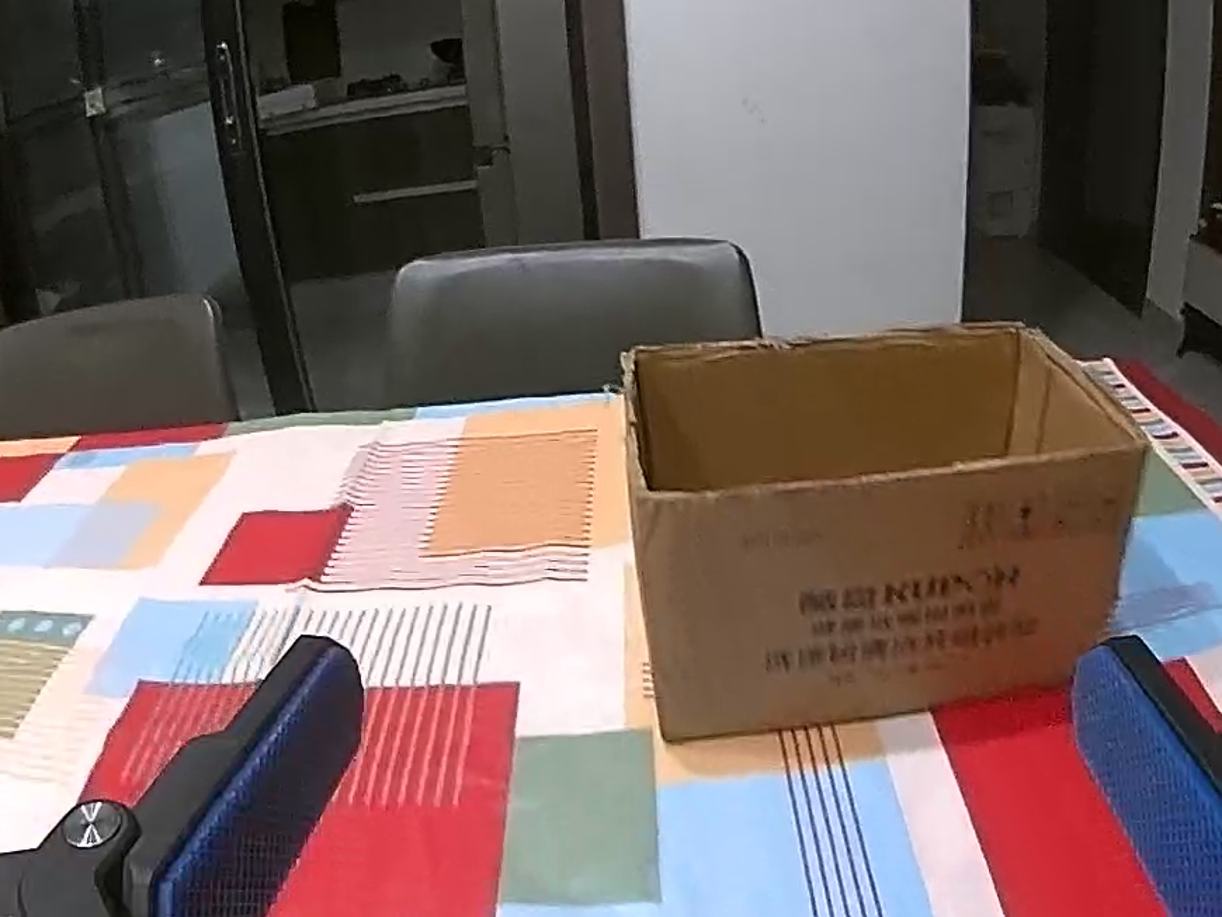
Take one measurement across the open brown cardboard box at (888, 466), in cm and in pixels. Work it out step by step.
Real span ~ 20.4 cm
Edge pixels: (880, 333), (904, 713)
Span in pixels = sqrt((904 - 880)**2 + (713 - 333)**2) = 381 px
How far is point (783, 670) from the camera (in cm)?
38.4
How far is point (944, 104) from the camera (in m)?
1.413
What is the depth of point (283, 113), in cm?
296.2
